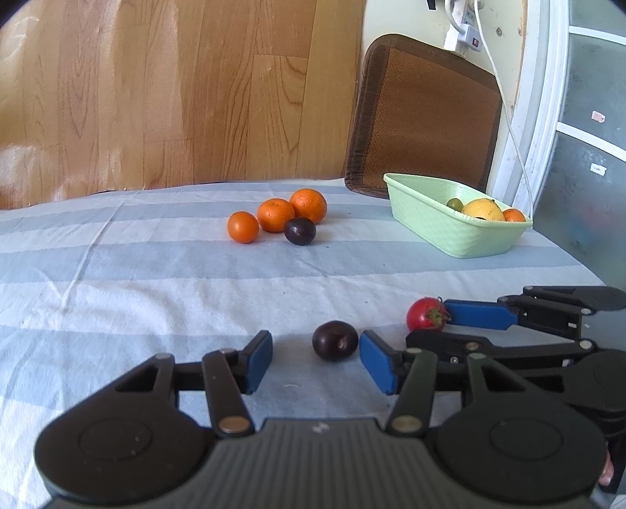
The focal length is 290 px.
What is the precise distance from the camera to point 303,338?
0.178m

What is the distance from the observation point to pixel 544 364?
0.331 feet

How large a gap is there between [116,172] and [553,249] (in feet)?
2.533

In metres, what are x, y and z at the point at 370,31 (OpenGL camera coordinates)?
(0.089, 0.421, -0.381)

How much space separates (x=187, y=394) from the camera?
0.406 feet

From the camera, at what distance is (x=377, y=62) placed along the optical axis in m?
0.395

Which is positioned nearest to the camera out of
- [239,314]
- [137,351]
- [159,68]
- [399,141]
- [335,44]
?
[137,351]

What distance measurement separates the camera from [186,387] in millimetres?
88

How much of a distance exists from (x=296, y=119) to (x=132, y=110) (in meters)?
0.283

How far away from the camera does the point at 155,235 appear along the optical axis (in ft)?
0.850

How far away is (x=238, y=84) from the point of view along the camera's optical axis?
15.21 inches

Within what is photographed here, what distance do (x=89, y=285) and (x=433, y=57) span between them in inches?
24.07

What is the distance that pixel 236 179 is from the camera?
47.5 cm

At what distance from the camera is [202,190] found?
1.354ft

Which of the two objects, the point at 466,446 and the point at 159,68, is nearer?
the point at 466,446

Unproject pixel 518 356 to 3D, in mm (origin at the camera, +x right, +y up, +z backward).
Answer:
(91, -40, -106)

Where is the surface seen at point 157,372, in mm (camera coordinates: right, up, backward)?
(-54, -34, -82)

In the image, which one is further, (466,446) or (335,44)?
(335,44)

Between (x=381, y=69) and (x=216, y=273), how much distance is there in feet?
1.418

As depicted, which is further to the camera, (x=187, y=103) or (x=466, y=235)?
(x=187, y=103)

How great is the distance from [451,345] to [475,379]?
7.1 cm

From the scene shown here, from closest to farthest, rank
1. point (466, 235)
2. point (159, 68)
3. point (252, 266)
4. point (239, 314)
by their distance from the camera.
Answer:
1. point (239, 314)
2. point (252, 266)
3. point (466, 235)
4. point (159, 68)

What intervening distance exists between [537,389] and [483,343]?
71 mm
